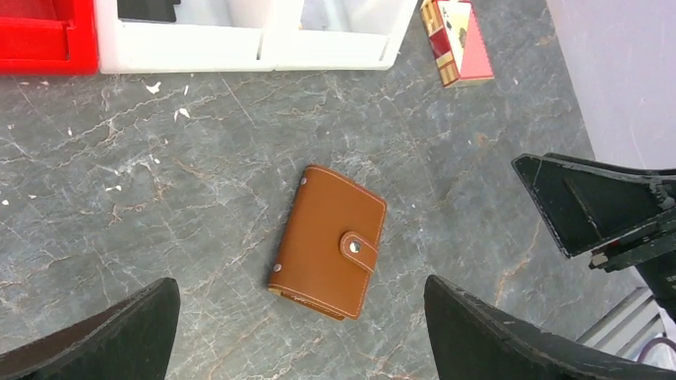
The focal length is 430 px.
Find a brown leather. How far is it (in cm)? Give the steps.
Pixel: (326, 260)
Endpoints: (311, 308), (351, 180)
Apparent span = sqrt((351 - 311)**2 + (308 - 180)**2) = 134 px
Actual span ~ 10.8 cm
Depth = focal length * actual span / apparent span = 430 * 10.8 / 134 = 34.7 cm
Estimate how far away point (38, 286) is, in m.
0.239
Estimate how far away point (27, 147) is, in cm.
24.7
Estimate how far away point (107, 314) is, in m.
0.108
